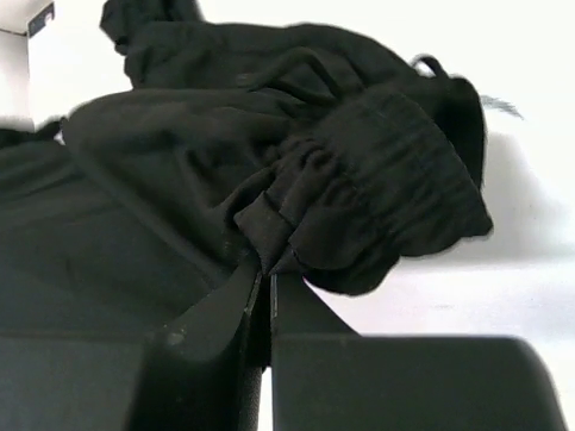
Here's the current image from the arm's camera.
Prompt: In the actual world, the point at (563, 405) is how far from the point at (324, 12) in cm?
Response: Approximately 39.7 cm.

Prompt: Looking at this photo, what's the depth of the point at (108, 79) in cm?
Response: It's roughly 70.7 cm from the lens.

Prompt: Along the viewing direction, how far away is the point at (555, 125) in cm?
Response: The depth is 33.6 cm.

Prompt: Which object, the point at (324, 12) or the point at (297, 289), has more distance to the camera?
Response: The point at (324, 12) lies farther out.

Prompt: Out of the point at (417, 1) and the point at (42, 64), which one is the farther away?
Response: My answer is the point at (42, 64).

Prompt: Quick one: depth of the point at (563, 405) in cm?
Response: Maybe 34.3 cm.

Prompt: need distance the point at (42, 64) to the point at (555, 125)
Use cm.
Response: Around 86.0 cm, point to point.

